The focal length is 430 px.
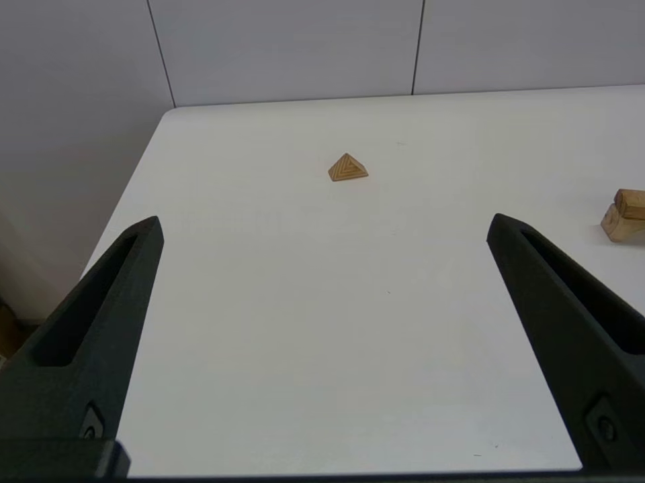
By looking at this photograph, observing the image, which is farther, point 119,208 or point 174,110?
point 174,110

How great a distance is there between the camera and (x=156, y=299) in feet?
1.346

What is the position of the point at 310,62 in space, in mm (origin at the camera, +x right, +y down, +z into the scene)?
(-20, -285, 690)

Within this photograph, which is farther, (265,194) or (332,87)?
(332,87)

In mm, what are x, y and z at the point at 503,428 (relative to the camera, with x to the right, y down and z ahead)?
(131, 137, 319)

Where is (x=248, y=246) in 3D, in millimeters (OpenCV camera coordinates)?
(-80, 5, 466)

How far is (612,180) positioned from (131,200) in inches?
23.36

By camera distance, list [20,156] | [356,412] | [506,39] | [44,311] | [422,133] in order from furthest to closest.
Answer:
[44,311] > [20,156] > [506,39] > [422,133] > [356,412]

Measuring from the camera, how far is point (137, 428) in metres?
0.318

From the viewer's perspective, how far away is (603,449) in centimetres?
7.9

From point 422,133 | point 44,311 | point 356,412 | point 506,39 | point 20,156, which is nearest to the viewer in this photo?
point 356,412

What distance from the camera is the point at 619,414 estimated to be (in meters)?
0.076

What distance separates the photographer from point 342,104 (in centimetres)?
71.5

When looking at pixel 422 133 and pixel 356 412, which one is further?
pixel 422 133

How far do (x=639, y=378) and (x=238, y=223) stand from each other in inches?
17.73

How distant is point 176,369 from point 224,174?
0.290 metres

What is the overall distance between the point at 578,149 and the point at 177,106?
0.616 meters

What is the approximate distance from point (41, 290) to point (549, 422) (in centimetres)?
118.8

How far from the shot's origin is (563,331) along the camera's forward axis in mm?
92

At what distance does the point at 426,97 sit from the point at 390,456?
1.914 feet

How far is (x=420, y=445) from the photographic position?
0.311 m

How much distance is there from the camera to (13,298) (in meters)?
1.118

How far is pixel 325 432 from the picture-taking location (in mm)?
317
